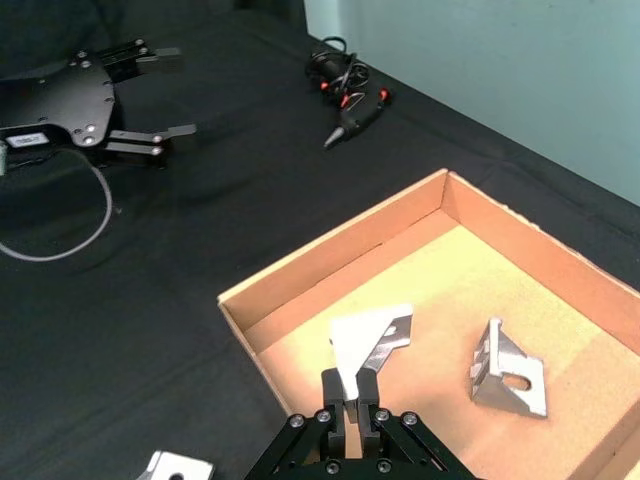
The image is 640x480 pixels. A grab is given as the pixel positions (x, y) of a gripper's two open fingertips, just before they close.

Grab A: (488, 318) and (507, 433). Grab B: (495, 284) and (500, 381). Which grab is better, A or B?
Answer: A

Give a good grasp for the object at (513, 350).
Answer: [[494, 436], [502, 315]]

